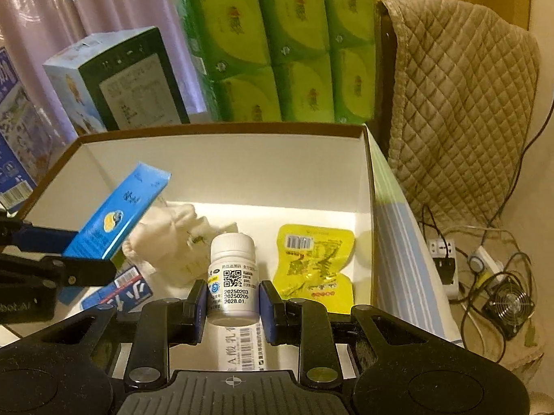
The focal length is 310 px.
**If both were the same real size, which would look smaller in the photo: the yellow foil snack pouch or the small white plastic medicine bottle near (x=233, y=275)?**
the yellow foil snack pouch

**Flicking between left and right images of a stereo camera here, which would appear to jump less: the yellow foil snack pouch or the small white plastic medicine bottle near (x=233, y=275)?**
the yellow foil snack pouch

